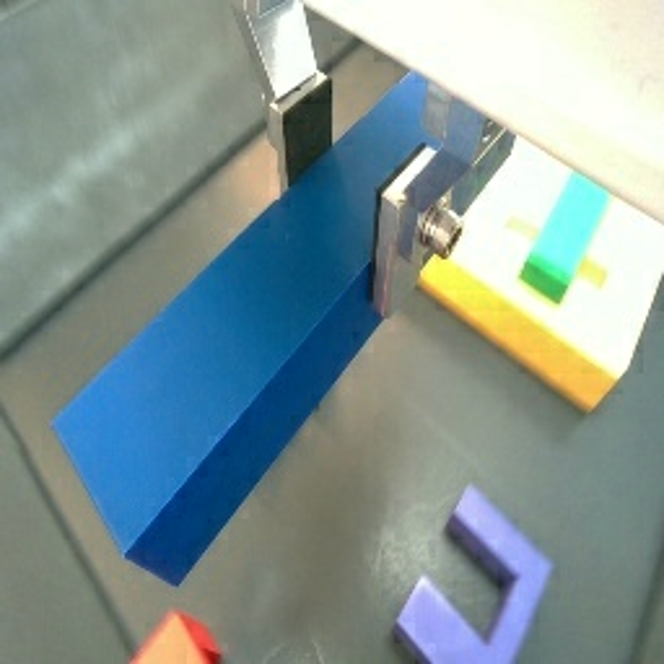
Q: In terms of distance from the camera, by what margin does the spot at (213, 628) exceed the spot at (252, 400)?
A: 19.5 cm
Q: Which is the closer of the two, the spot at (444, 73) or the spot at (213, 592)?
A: The spot at (444, 73)
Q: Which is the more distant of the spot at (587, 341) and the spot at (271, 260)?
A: The spot at (587, 341)
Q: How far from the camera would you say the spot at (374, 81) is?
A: 59.6 cm
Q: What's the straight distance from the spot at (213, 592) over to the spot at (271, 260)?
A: 25.7 cm
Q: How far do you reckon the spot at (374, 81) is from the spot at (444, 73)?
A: 58.8 cm
